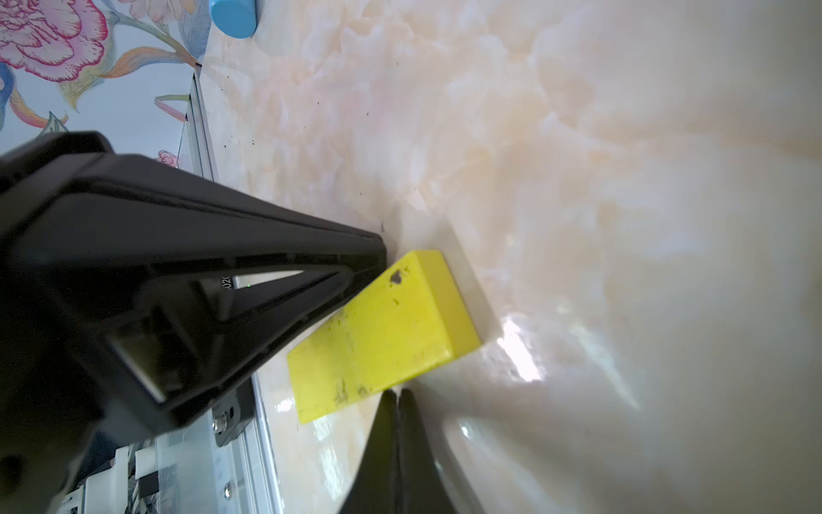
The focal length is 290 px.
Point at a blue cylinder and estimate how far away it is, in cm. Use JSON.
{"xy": [241, 20], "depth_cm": 20.6}
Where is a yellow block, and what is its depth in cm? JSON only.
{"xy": [403, 329], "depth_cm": 7.6}
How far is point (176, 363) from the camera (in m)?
0.074
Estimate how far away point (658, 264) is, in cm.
5.4
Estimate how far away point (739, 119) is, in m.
0.048
